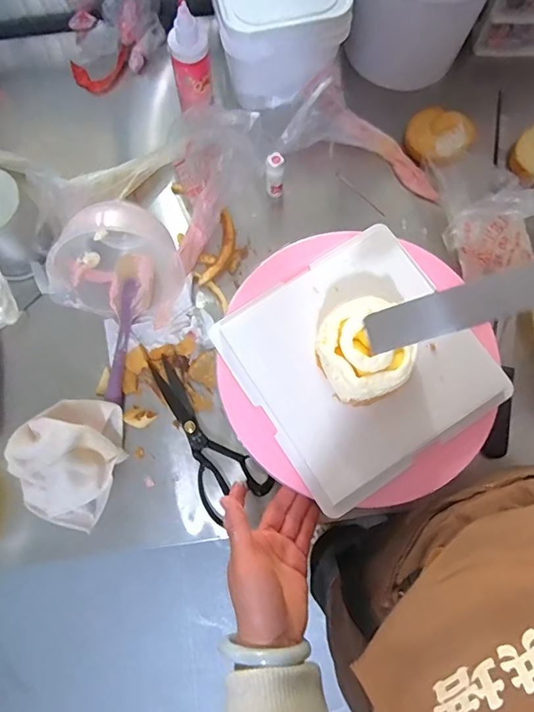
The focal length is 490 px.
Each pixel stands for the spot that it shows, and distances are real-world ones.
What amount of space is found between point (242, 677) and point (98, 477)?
0.279 metres

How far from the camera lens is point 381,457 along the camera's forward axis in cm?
47.7

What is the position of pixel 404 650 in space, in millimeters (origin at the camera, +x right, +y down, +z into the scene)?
(87, 185, 306)

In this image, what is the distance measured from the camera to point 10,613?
1290mm

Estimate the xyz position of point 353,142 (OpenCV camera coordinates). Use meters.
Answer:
(0.124, -0.306, 0.697)

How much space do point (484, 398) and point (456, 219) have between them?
0.846ft

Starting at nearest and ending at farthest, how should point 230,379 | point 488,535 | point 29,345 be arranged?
point 488,535
point 230,379
point 29,345

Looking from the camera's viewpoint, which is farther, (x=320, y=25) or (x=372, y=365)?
(x=320, y=25)

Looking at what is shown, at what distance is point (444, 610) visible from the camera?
31.1cm

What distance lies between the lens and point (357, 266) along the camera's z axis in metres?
0.519

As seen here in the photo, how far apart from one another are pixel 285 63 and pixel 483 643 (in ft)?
2.249

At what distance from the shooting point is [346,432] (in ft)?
1.589

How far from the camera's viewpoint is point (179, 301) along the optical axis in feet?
2.136

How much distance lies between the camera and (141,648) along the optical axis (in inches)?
56.92

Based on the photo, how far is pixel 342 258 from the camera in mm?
527

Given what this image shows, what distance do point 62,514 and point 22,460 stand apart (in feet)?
0.257

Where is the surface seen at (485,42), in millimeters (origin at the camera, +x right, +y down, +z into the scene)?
(333, -477, 740)

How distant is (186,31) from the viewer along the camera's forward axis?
584mm

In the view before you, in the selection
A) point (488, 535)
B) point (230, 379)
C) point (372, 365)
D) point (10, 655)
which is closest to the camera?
point (488, 535)

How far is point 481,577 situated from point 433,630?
0.045 m

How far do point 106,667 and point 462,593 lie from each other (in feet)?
4.702

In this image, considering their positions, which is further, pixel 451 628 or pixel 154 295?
pixel 154 295

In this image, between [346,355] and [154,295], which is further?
[154,295]
